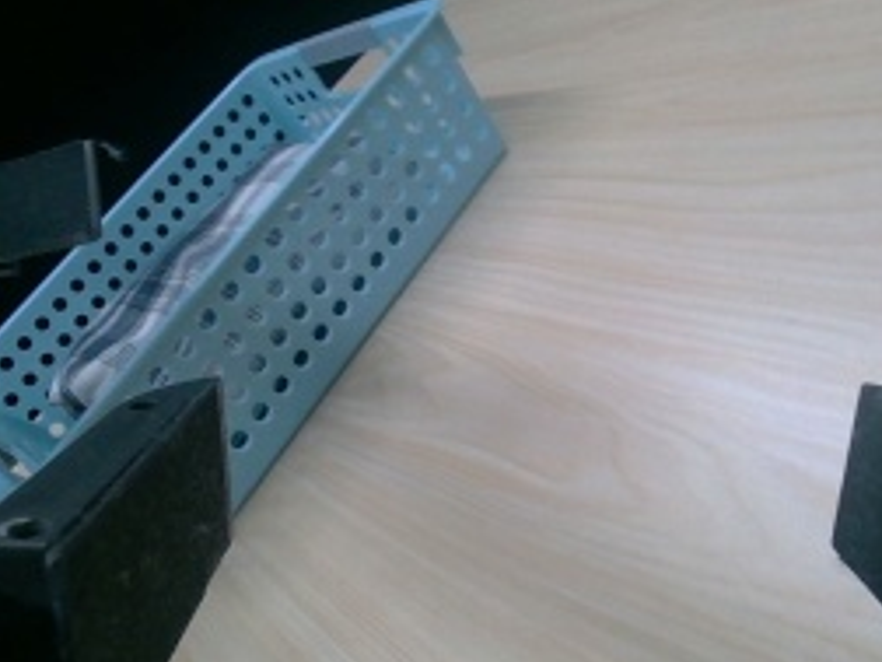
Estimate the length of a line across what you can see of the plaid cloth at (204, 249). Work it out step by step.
True size ≈ 19.5 cm
Endpoints: (54, 401), (306, 148)
Size in the image = √((306 - 54)² + (401 - 148)²) = 357 px
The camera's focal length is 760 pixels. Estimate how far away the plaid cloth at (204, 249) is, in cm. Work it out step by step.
Distance = focal length × true size / size in the image = 760 × 19.5 / 357 = 41.5 cm
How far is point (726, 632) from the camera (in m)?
0.187
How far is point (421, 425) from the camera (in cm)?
30.7
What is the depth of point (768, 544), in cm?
19.5
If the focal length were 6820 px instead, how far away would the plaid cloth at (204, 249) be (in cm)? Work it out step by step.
Distance = focal length × true size / size in the image = 6820 × 19.5 / 357 = 372.5 cm
